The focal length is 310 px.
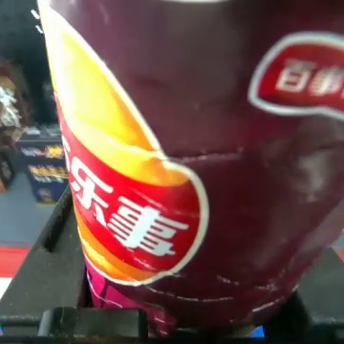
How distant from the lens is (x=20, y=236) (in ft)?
1.234

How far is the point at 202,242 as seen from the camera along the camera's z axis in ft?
0.183

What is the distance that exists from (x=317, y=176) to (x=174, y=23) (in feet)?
0.099

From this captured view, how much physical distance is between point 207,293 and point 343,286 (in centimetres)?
3.8

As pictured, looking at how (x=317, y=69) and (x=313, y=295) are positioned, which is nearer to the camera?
(x=317, y=69)

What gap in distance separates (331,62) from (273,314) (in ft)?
0.214

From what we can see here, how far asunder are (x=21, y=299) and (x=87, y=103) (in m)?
0.051

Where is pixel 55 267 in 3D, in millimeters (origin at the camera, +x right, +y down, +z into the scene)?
(-30, 25, 78)

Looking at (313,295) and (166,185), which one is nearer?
(166,185)

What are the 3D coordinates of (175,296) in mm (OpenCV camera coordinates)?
(1, 27, 66)

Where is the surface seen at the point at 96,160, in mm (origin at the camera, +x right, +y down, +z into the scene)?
(-12, -2, 50)

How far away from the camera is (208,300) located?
6.7 centimetres

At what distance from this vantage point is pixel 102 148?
1.89 inches

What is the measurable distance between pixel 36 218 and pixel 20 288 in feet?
1.181

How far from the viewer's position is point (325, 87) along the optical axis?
0.040 m

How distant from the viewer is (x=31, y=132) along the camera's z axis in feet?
1.197

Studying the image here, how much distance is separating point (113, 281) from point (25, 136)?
340mm

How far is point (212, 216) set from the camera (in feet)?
0.170

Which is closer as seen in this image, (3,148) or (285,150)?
(285,150)

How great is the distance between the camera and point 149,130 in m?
0.044

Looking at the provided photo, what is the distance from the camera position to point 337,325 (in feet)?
0.236

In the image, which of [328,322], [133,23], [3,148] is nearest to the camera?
[133,23]

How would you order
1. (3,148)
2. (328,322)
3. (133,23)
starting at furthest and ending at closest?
(3,148), (328,322), (133,23)
